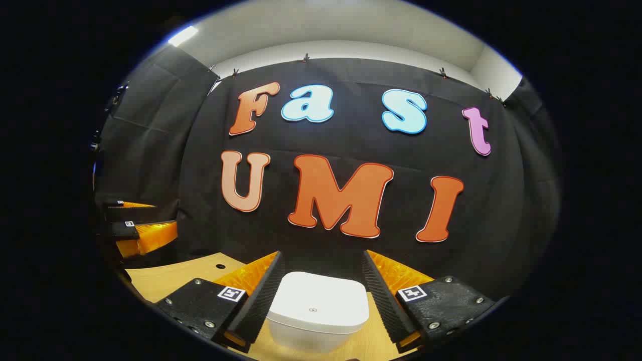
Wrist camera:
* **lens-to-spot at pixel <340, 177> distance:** 21.2in
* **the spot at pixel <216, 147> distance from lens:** 27.7in
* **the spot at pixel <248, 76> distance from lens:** 26.3in
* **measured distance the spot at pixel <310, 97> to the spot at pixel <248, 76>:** 20.2in
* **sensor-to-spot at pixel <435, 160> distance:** 18.0in
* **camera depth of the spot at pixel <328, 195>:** 21.6in
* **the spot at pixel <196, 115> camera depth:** 24.1in
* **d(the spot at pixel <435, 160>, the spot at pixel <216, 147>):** 39.8in
